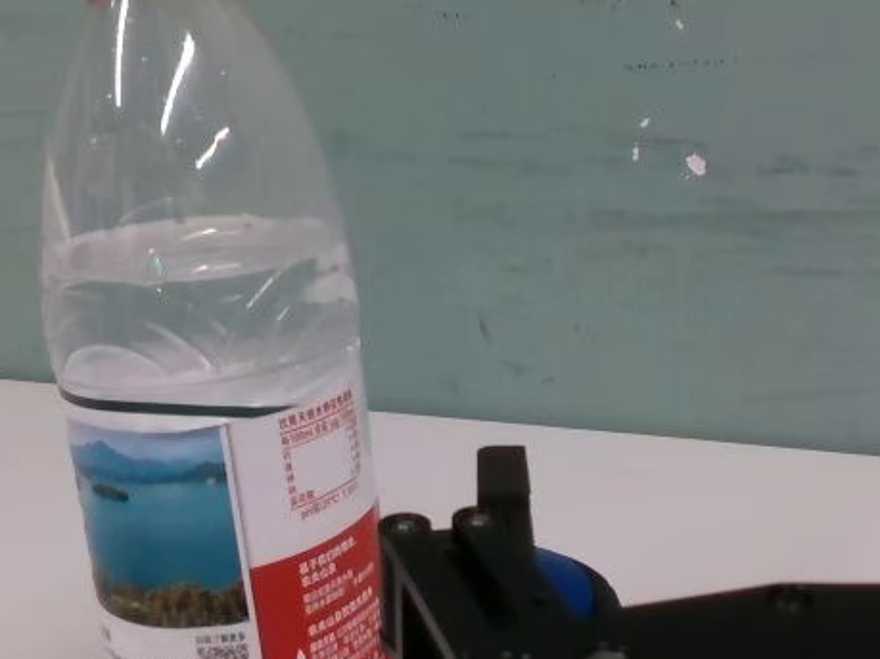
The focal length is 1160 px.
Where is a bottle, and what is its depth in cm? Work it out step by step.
Position in the image: (204, 309)
Edge pixels: (47, 327), (353, 291)
Apparent span = √((353 - 47)² + (327 - 291)²) = 308 px
True span ≈ 6.1 cm
Depth = focal length × true span / apparent span = 1160 × 6.1 / 308 = 23.0 cm
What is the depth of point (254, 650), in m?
0.23
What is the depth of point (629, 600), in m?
0.39
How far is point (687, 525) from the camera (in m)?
0.44
